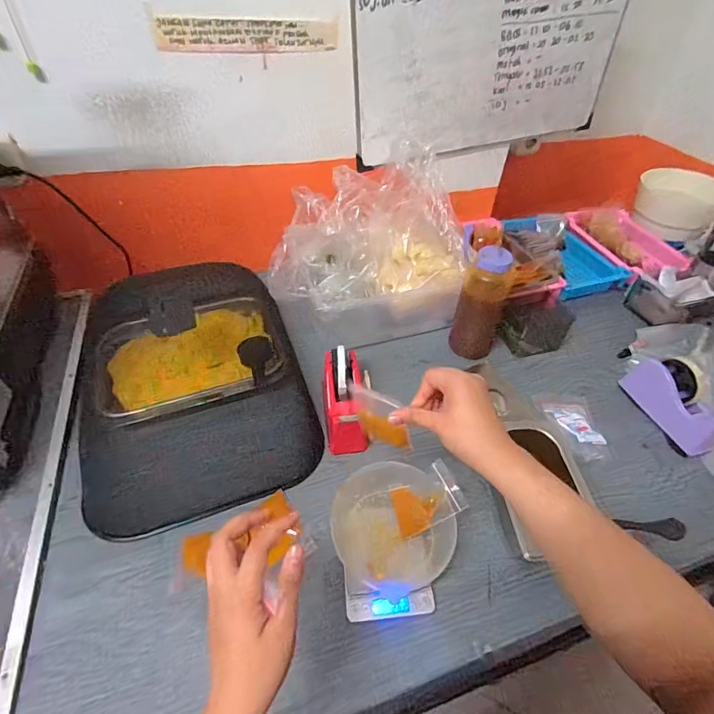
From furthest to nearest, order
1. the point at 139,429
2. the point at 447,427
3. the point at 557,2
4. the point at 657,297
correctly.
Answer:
the point at 657,297 → the point at 557,2 → the point at 139,429 → the point at 447,427

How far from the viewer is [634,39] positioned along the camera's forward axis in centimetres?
136.6

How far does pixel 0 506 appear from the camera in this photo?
0.608 m

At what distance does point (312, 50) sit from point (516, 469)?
910mm

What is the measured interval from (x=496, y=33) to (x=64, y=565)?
1.091 meters

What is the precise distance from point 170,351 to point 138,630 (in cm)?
39.6

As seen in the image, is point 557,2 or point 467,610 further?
point 557,2

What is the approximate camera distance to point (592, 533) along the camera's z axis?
0.344 metres

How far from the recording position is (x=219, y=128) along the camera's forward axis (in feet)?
2.951

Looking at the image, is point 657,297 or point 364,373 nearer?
point 364,373

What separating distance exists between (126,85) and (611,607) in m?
1.085

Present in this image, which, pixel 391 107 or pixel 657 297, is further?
pixel 657 297

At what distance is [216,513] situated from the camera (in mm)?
610

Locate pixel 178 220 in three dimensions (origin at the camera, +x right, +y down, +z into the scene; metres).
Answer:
(-0.428, -0.334, 1.008)

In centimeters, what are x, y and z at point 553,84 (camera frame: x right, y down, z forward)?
(42.8, -59.5, 85.2)

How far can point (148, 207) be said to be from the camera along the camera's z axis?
96.9cm

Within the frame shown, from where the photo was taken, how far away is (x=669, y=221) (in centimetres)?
111.3

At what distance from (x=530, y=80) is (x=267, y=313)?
2.424ft

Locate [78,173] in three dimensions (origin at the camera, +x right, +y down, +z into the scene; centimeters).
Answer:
(-57.7, -38.6, 86.9)

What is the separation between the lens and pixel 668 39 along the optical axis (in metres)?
1.283

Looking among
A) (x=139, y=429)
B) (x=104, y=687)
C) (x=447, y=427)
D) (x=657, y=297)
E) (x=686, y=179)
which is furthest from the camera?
(x=686, y=179)

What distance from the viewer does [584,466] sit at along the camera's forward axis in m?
0.653

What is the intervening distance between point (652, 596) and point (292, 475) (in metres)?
0.449
